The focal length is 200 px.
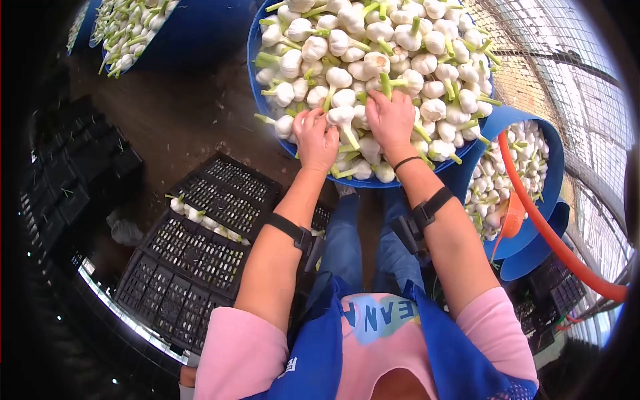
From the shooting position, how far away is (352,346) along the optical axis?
19.0 centimetres

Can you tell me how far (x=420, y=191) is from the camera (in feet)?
0.96

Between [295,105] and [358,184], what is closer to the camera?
[295,105]

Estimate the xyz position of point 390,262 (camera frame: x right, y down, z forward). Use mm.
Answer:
(199, 208, 618)

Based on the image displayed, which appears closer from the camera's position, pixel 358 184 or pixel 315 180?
pixel 315 180

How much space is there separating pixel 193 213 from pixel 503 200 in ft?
3.89

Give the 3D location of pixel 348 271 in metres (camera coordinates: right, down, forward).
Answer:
(0.059, 0.219, 0.586)

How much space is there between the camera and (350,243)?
68.0 centimetres

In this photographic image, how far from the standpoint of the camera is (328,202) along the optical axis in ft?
3.87

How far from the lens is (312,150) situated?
368 mm

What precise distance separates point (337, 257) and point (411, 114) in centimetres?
45.9

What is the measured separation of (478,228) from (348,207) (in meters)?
0.56

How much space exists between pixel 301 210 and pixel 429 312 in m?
0.24

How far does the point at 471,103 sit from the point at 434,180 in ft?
0.69

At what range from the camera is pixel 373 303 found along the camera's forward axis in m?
0.26

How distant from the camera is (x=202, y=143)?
1.02m

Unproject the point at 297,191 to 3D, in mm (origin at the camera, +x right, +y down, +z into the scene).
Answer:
(-54, -11, 340)

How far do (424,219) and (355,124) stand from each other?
9.10 inches

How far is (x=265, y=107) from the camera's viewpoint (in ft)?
1.43

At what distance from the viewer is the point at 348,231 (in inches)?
28.47

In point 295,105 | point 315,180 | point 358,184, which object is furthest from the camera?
point 358,184

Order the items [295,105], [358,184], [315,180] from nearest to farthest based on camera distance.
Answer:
[315,180] < [295,105] < [358,184]
